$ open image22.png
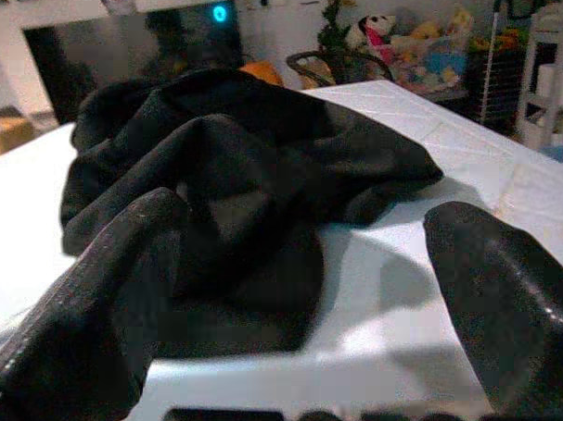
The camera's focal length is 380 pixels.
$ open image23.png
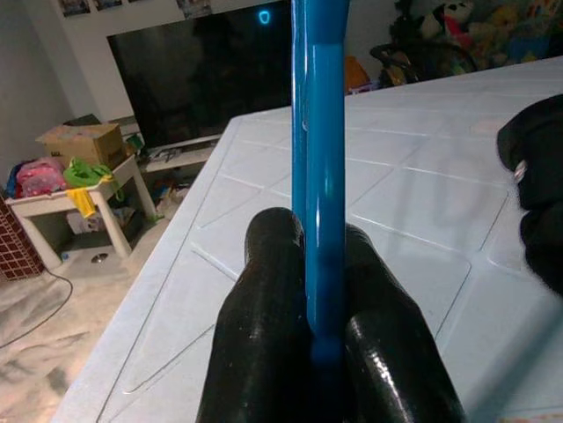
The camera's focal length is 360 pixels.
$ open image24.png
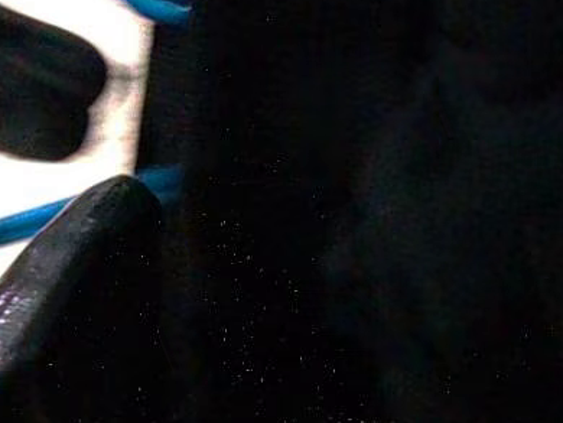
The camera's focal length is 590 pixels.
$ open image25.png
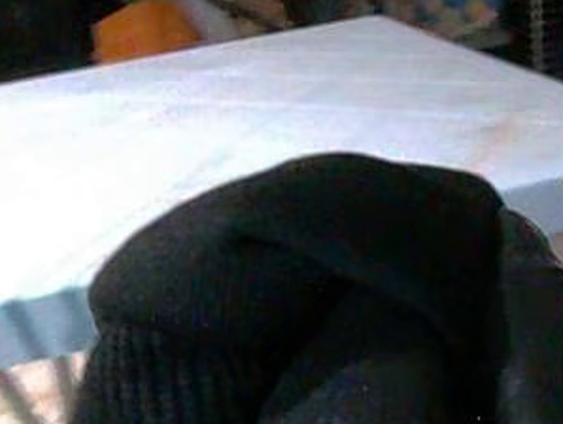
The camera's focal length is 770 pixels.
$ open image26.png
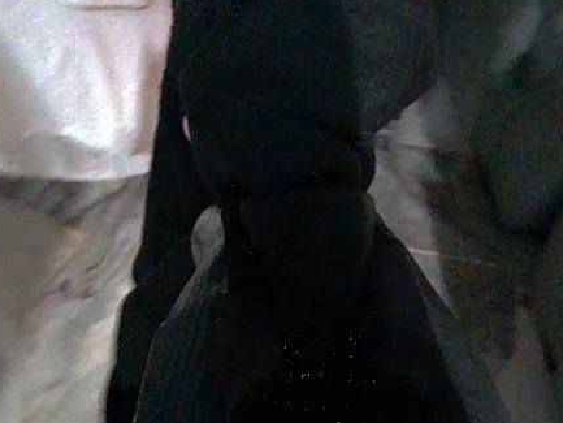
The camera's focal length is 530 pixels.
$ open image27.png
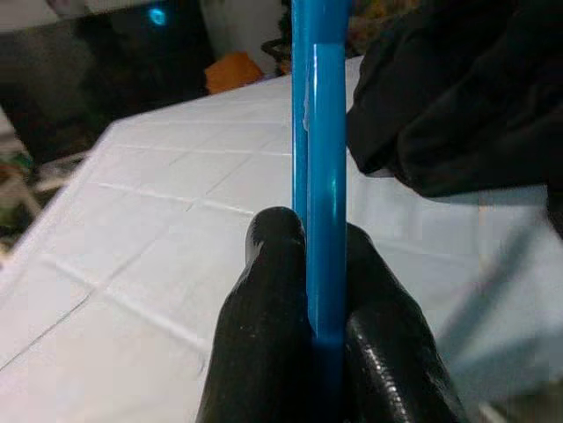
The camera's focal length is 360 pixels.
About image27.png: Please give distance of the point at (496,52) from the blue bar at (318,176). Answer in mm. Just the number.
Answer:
226
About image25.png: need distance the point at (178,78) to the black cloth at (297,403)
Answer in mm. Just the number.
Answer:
850
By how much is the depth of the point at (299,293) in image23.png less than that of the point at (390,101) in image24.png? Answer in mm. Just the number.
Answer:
36
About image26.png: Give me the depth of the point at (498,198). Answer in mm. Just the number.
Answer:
966
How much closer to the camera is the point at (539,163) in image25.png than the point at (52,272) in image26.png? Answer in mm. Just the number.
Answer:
443
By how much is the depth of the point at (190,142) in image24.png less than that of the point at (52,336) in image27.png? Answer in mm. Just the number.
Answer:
101
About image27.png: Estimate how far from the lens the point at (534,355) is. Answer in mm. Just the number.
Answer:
153
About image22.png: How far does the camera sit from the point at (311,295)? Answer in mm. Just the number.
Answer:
218
